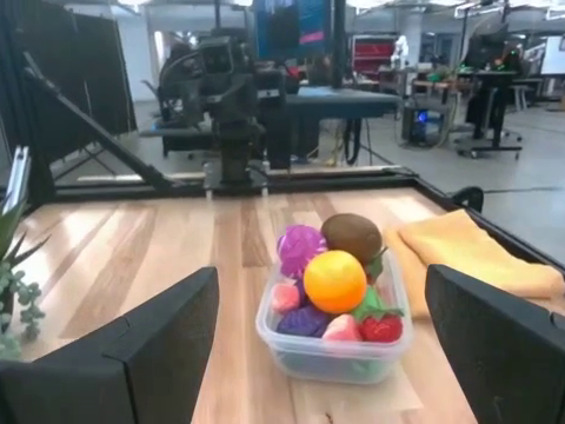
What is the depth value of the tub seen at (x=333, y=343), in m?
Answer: 0.276m.
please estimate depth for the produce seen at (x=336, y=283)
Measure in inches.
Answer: 12.3in.
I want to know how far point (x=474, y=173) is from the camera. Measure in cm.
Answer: 387.6cm.
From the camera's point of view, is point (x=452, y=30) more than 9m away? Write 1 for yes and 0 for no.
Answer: 0
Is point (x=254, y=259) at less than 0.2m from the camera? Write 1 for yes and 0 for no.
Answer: 0
